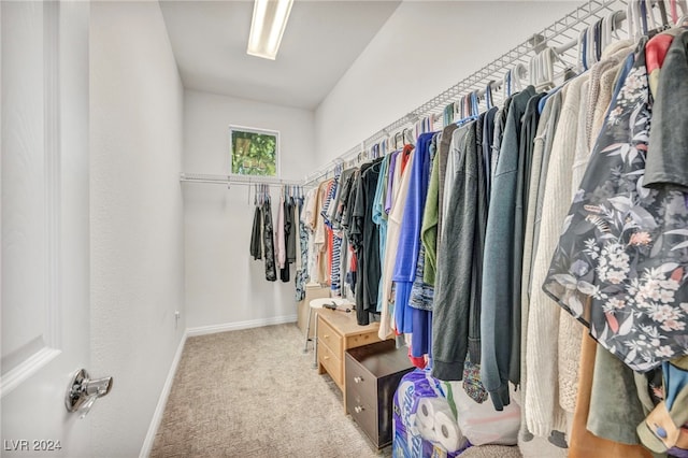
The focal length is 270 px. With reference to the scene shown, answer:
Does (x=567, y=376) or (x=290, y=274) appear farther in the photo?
(x=290, y=274)

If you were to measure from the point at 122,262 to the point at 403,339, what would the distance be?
4.20ft

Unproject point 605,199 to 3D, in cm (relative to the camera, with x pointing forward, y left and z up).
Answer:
(47, -45, 5)

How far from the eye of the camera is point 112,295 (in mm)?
1111

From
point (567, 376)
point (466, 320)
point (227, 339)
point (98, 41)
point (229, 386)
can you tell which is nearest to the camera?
point (567, 376)

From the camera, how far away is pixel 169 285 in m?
2.30

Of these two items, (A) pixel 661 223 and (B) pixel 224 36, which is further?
(B) pixel 224 36

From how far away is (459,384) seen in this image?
1.18 metres

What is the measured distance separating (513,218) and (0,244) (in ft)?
3.03

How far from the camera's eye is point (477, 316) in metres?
0.73

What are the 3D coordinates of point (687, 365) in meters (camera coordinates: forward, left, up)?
(0.40, -0.50, -0.20)

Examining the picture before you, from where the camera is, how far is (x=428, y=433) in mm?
1207

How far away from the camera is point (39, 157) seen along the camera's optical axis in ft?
1.43

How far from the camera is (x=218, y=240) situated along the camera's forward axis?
345cm

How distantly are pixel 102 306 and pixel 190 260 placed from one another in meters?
2.50

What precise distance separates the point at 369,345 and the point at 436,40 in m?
2.08

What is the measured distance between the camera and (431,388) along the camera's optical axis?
4.33ft

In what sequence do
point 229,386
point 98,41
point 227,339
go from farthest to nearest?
point 227,339 > point 229,386 > point 98,41

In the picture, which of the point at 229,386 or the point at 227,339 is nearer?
the point at 229,386

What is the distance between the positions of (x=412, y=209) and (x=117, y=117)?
52.7 inches

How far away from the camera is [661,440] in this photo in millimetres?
413

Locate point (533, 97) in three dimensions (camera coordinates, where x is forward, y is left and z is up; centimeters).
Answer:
(69, -48, 34)

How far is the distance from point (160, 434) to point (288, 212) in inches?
87.8
